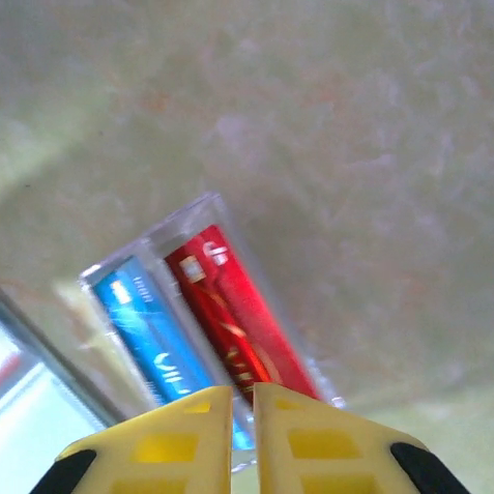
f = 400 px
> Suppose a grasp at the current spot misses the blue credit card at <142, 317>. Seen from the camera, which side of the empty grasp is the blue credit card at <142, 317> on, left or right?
left
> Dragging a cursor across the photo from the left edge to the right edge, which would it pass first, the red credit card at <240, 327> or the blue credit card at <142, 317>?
the blue credit card
